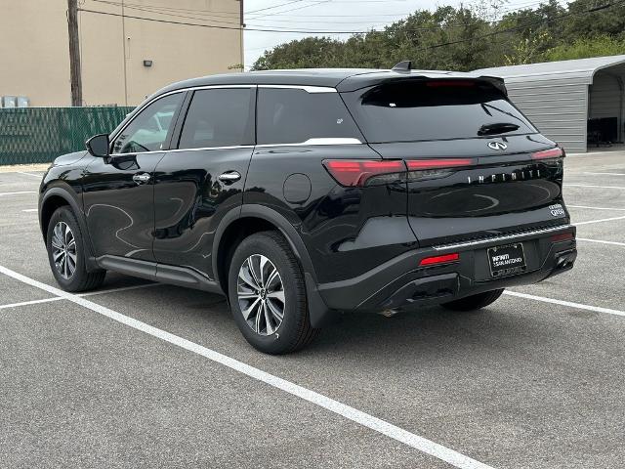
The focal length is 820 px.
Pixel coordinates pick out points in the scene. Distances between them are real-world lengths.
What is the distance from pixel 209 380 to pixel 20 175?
774 inches

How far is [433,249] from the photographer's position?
4.59m

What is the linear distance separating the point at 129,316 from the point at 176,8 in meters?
37.7

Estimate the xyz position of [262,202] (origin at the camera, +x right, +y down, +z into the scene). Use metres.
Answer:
(-0.31, -0.20, 5.05)

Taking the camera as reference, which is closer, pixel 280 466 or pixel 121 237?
pixel 280 466

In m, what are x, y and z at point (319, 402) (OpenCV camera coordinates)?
(0.04, 0.89, 4.36)

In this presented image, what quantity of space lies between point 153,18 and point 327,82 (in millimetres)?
37581

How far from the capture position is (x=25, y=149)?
87.0 feet

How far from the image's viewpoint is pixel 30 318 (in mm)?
6297

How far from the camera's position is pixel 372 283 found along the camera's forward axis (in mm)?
4602

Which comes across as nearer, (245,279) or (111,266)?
(245,279)

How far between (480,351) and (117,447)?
2.48 metres

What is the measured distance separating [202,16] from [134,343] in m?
39.5

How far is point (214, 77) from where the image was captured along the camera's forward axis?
233 inches

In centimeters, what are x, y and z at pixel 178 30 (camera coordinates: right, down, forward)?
(-684, -1037, 4162)

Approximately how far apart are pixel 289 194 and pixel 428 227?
856 millimetres

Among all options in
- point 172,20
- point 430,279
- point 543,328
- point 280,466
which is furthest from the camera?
point 172,20

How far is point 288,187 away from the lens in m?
4.90

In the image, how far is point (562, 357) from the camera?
5086mm

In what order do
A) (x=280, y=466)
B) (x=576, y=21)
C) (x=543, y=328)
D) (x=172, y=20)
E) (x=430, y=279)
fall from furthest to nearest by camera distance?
(x=576, y=21)
(x=172, y=20)
(x=543, y=328)
(x=430, y=279)
(x=280, y=466)

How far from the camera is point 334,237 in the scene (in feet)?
15.4

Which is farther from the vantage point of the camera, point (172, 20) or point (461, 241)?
point (172, 20)

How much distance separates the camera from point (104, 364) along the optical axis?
5.08 metres
